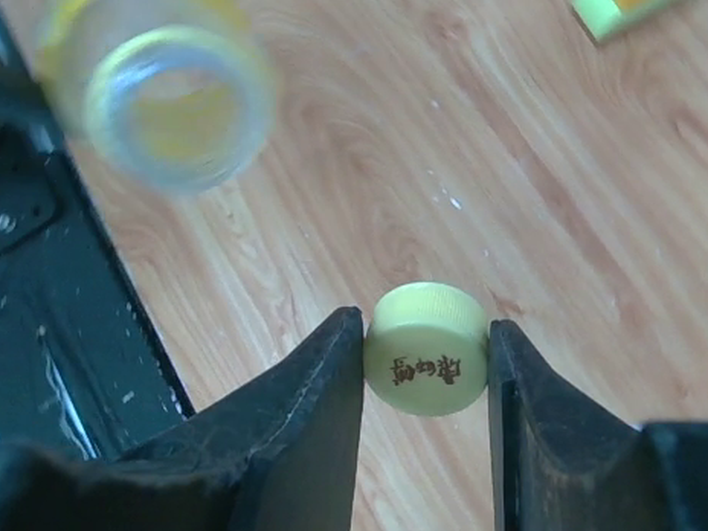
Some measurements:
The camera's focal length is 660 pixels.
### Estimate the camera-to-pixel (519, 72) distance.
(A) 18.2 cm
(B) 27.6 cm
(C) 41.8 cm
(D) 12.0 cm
C

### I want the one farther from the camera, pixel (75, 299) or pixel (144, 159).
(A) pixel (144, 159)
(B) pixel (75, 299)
B

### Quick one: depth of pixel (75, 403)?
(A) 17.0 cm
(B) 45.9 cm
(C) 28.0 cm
B

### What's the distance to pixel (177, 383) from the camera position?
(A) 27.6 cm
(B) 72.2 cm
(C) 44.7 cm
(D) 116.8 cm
C

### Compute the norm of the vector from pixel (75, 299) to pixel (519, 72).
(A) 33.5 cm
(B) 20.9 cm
A

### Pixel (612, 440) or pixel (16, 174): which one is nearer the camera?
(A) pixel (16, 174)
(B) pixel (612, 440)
B

